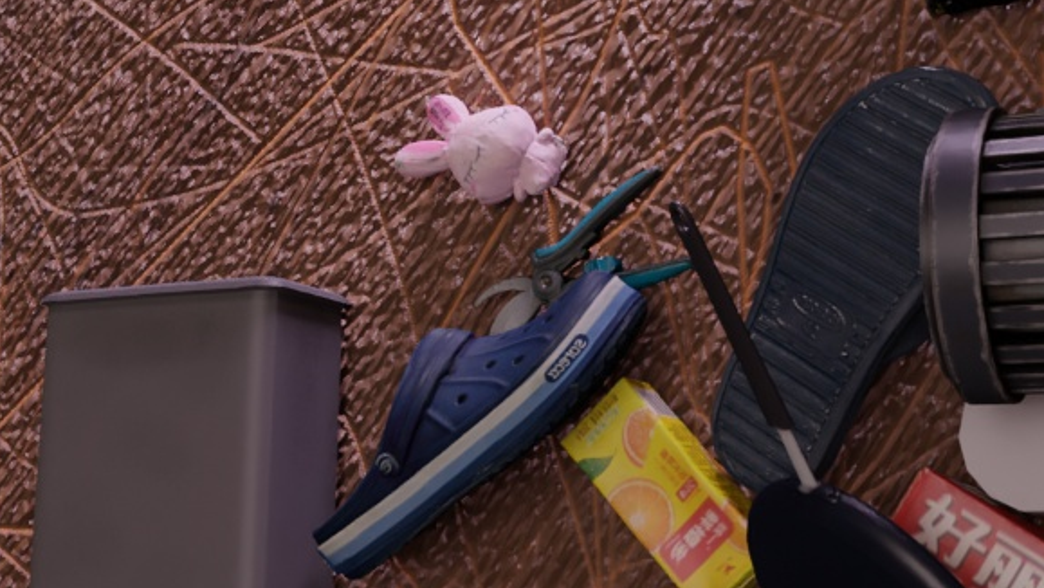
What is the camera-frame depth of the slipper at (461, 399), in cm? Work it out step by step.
Edge pixels: (315, 538), (640, 289)
Real size parallel to the image plane ≈ 24.1 cm
Apparent size = √((640 − 315)² + (538 − 289)²) = 409 px
Focal length ≈ 1650 px
Distance from the camera = focal length × real size ÷ apparent size = 1650 × 24.1 ÷ 409 = 97.2 cm
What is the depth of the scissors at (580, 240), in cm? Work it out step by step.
Edge pixels: (497, 312), (661, 176)
Real size parallel to the image plane ≈ 13.1 cm
Apparent size = √((661 − 497)² + (312 − 176)²) = 213 px
Distance from the camera = focal length × real size ÷ apparent size = 1650 × 13.1 ÷ 213 = 101.5 cm
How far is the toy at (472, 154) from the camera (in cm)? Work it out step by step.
Edge pixels: (426, 115), (565, 164)
Real size parallel to the image plane ≈ 9.4 cm
Apparent size = √((565 − 426)² + (164 − 115)²) = 147 px
Distance from the camera = focal length × real size ÷ apparent size = 1650 × 9.4 ÷ 147 = 105.5 cm
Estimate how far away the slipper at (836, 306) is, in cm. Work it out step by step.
Edge pixels: (925, 67), (782, 481)
Real size parallel to the image plane ≈ 24.2 cm
Apparent size = √((925 − 782)² + (481 − 67)²) = 438 px
Distance from the camera = focal length × real size ÷ apparent size = 1650 × 24.2 ÷ 438 = 91.2 cm
